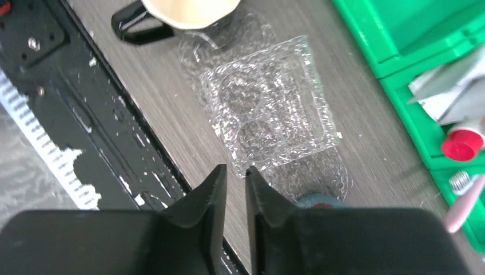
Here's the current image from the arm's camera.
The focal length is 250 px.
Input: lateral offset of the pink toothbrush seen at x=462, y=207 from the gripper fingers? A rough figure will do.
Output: 22 cm right.
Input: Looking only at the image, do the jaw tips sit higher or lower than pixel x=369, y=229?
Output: Higher.
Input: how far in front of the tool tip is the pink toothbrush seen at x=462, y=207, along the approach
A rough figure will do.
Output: 2 cm.
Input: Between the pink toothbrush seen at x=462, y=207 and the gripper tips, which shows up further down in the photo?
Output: The pink toothbrush seen at x=462, y=207.
